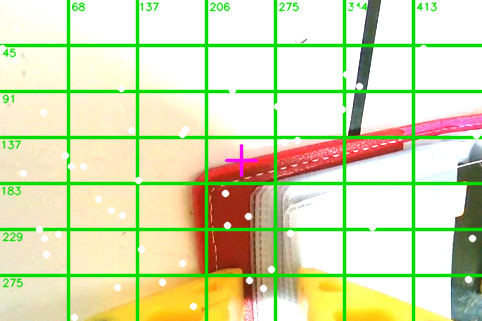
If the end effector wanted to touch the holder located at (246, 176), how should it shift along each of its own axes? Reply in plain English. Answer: 0.5 cm to the left, 3.2 cm up and 0.1 cm forward in the gripper frame.
